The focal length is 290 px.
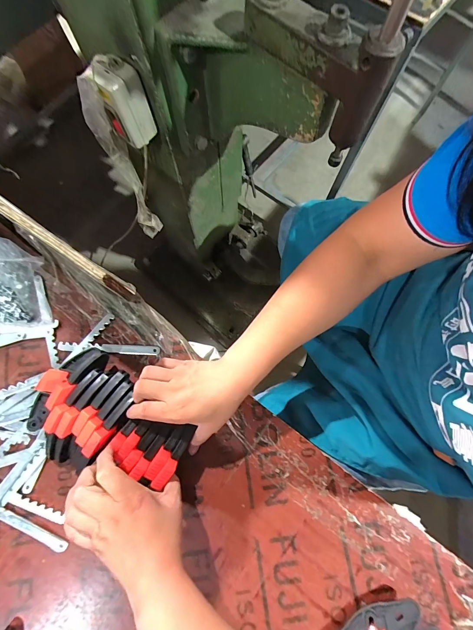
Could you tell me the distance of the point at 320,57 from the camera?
0.977 feet

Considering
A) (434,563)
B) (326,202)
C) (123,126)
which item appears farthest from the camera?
(326,202)

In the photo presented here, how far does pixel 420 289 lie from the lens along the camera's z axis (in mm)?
376

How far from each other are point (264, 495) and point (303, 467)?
6.4 cm

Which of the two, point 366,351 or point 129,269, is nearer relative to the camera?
point 366,351

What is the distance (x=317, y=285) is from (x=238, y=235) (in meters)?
0.80

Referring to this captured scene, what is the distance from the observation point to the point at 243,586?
1.198 feet

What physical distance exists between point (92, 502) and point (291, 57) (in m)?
0.52

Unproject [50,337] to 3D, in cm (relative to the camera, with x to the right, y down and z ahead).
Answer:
(-27.9, 3.4, 43.3)

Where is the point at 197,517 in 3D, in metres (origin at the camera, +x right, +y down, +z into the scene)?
(-0.052, 0.269, 0.384)

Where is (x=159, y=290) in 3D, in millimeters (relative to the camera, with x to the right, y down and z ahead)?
(-313, -102, 1181)

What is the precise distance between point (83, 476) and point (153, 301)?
932mm

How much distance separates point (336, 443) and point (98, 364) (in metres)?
0.35

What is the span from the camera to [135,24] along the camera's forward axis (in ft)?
1.12

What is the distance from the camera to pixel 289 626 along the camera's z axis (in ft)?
1.16

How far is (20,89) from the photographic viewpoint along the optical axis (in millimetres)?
1399

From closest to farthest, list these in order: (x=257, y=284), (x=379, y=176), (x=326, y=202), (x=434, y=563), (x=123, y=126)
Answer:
(x=434, y=563), (x=123, y=126), (x=326, y=202), (x=257, y=284), (x=379, y=176)

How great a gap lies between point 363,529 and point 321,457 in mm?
99

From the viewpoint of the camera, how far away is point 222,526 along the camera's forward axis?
1.250 ft

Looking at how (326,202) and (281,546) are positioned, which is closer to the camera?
(281,546)

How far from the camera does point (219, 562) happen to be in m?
0.37

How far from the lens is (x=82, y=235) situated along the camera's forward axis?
1.39m

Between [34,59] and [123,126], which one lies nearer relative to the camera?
[123,126]
